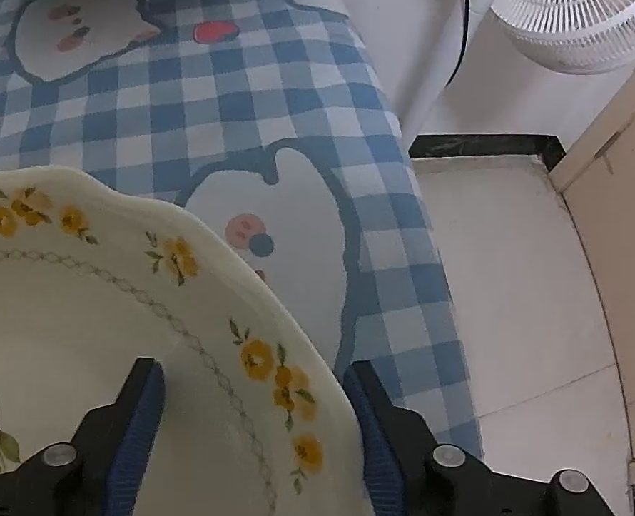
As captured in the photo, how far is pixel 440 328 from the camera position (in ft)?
0.489

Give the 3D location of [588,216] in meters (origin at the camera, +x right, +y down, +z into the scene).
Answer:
(0.748, -0.110, 1.033)

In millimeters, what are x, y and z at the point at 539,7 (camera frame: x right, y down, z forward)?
(262, -277, 394)

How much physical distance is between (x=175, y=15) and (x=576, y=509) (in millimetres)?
249

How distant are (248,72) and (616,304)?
116.0cm

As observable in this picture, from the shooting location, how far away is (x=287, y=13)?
0.661 feet

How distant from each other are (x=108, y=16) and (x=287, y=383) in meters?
0.210

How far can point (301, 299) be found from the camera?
145mm

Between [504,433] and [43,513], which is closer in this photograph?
[43,513]

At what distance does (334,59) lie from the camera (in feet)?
0.629

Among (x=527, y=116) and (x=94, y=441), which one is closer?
(x=94, y=441)

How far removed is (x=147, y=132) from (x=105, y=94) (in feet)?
0.107

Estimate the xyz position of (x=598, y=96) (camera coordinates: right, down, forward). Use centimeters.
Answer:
(73.2, -40.0, 90.0)

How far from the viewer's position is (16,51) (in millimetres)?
174

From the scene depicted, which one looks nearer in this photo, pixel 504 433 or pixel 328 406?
pixel 328 406

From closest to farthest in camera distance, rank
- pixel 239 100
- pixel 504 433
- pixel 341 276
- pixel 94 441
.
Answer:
1. pixel 94 441
2. pixel 341 276
3. pixel 239 100
4. pixel 504 433

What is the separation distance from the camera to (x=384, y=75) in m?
0.776

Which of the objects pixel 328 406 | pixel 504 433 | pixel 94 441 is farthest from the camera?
pixel 504 433

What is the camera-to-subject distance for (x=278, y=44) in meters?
0.191

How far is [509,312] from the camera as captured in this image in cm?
98.2

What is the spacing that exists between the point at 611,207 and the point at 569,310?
28.7 centimetres

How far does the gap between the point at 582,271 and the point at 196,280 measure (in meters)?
1.214

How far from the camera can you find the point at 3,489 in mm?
60
